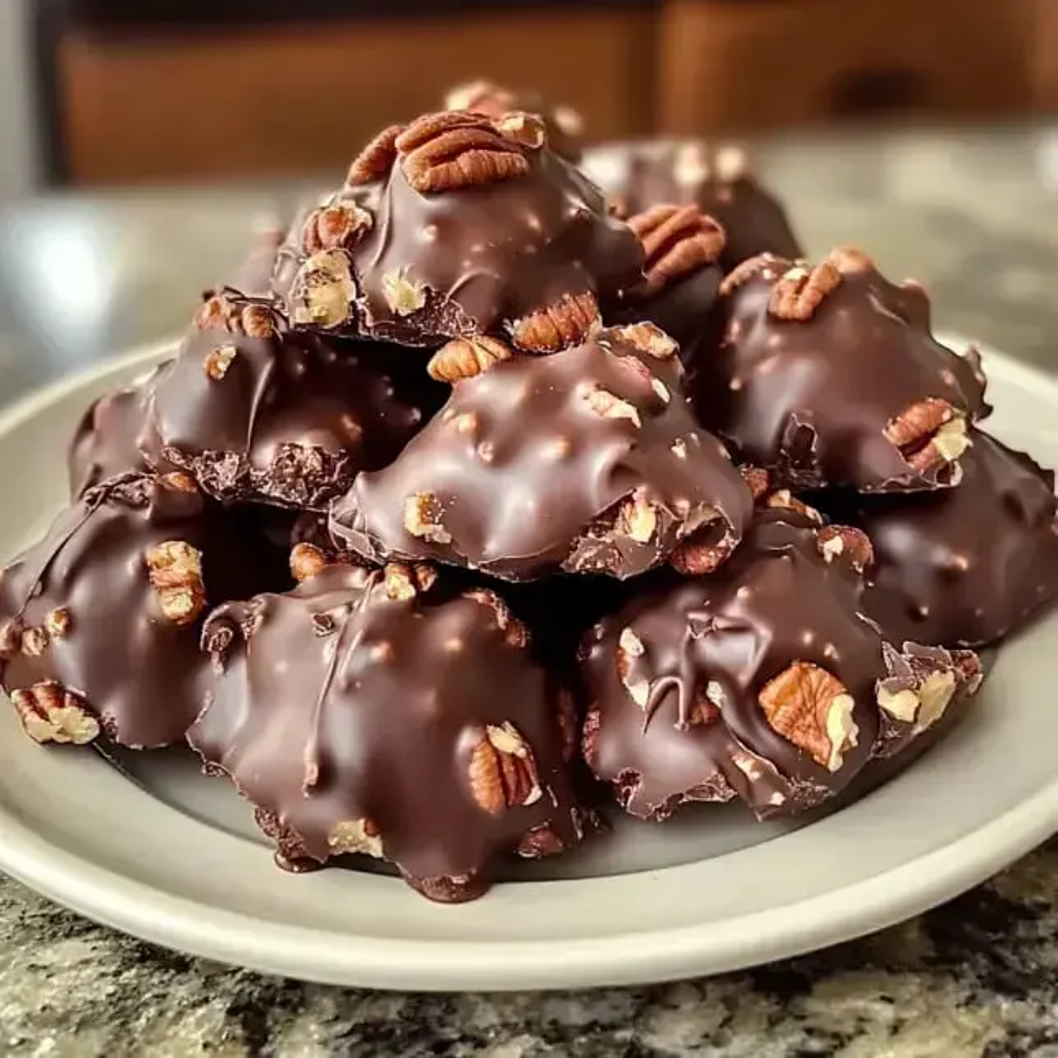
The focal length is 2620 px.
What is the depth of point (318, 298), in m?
0.456
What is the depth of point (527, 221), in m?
0.458
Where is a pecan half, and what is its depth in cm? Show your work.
Location: (458, 153)
Edge pixels: (397, 148), (527, 158)
Apparent size = √((527 - 397)² + (158 - 148)²) = 130 px
True size ≈ 2.3 cm
Depth = focal length × true size / apparent size = 2620 × 2.3 / 130 = 46.4 cm
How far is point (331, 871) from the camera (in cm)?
43.5
